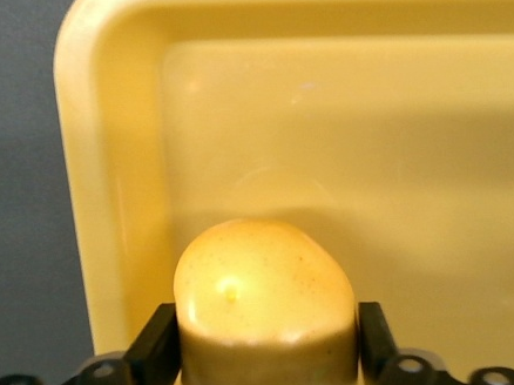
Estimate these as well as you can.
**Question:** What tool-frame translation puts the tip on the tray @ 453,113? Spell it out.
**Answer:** Seven centimetres to the right, eight centimetres up and one centimetre forward

